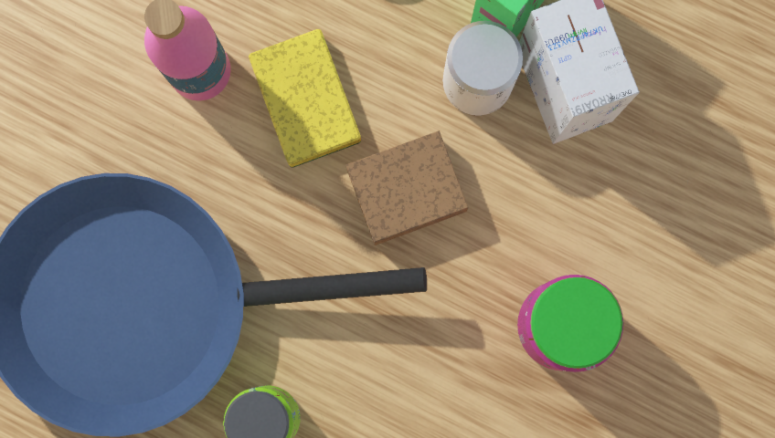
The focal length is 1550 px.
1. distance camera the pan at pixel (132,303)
145 centimetres
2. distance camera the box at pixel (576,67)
130 centimetres
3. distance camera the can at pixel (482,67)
134 centimetres
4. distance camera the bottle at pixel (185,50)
130 centimetres
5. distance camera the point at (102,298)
145 centimetres
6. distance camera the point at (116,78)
147 centimetres
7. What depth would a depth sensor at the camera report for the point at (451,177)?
142 centimetres
